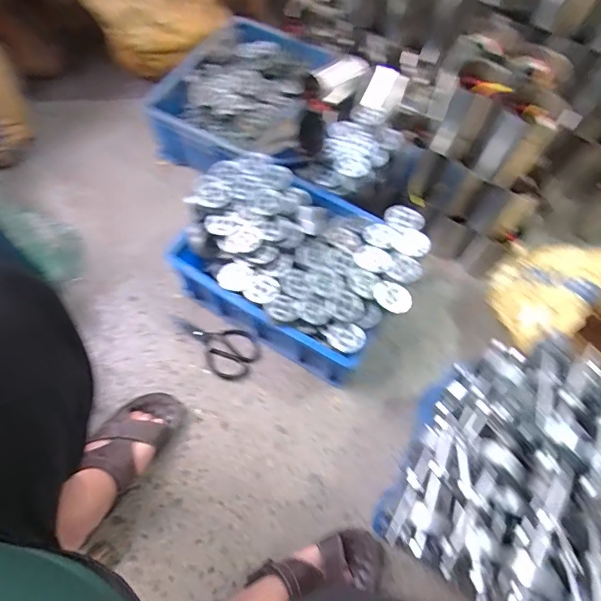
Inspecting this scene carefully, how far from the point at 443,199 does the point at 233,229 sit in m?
0.427

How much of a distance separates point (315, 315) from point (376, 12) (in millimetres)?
881

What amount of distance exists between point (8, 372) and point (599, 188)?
119.0cm

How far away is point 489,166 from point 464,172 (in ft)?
0.174

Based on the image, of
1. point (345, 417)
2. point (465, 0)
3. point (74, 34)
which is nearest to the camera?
point (345, 417)

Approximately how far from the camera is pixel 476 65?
0.725 meters

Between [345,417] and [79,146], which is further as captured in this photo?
[79,146]

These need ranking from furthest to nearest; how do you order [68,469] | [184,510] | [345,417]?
[345,417] → [184,510] → [68,469]

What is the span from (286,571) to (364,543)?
13.0 cm

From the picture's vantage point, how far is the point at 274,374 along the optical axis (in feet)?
2.864

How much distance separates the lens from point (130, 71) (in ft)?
3.793

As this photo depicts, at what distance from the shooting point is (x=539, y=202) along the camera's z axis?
0.820 meters

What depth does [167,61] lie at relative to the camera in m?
1.145

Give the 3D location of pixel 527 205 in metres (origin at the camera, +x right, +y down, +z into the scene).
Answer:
(0.422, -0.176, 0.828)

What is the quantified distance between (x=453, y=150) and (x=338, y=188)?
0.222 meters

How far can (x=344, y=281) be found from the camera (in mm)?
767

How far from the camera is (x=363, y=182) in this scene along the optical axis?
872mm

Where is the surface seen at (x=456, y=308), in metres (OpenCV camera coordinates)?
(0.344, 0.017, 0.981)

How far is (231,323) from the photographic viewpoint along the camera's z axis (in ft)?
2.986

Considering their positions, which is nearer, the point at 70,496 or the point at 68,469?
the point at 68,469

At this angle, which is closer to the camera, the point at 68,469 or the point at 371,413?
the point at 68,469

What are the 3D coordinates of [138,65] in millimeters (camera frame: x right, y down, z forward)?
(-411, -596, 1135)

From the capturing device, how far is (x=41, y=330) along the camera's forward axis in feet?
1.411
